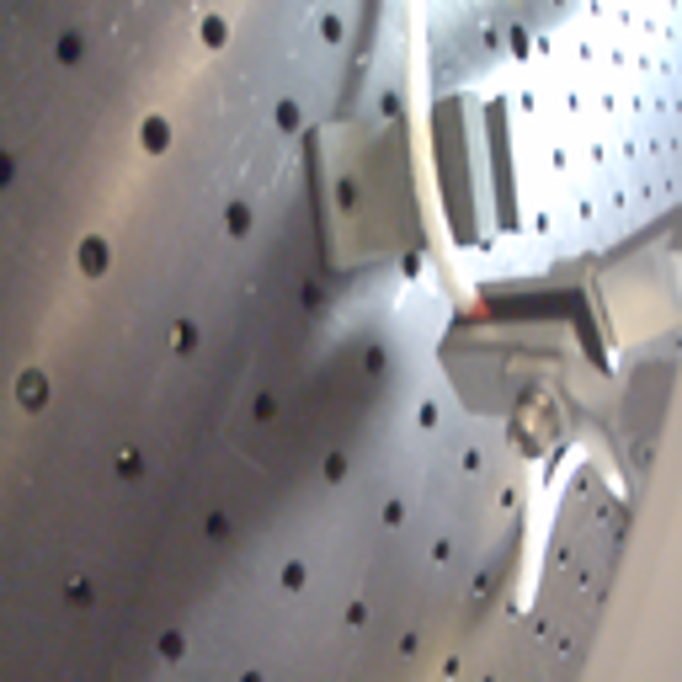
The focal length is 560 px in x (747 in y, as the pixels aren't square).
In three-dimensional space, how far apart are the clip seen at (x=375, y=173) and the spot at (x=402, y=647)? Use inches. Estimated: 4 in.
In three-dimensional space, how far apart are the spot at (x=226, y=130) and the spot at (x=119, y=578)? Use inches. Estimated: 3 in.
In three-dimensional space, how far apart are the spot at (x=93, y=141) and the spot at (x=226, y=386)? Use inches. Estimated: 2 in.
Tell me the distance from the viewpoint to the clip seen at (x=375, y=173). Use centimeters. It's roughly 15 cm from the lens.
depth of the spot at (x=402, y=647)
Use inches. The depth is 7 in.
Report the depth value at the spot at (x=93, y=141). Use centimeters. I'd estimate 11 cm.
